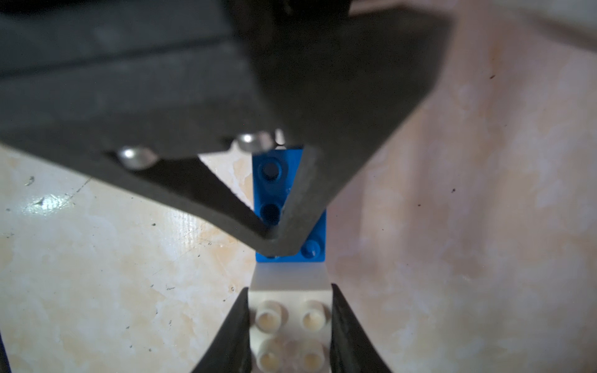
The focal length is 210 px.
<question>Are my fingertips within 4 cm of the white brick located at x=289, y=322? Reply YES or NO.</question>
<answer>YES</answer>
